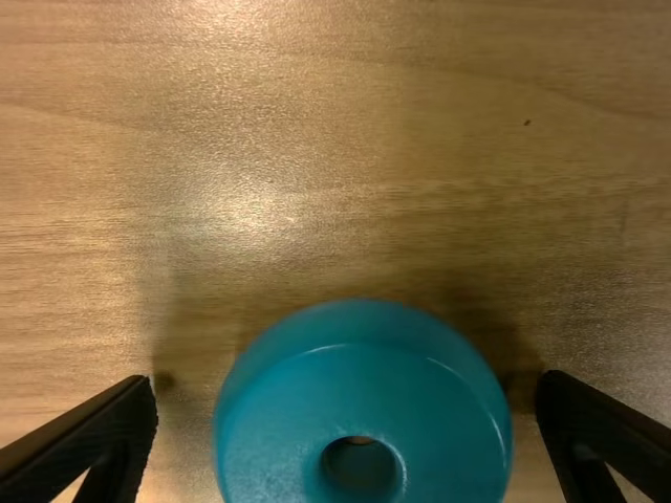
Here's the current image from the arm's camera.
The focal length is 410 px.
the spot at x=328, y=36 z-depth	0.079 meters
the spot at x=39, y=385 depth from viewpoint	0.100 meters
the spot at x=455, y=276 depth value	0.089 meters
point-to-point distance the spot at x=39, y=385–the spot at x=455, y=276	0.103 meters
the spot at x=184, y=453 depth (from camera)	0.103 meters
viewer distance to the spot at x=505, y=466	0.076 meters
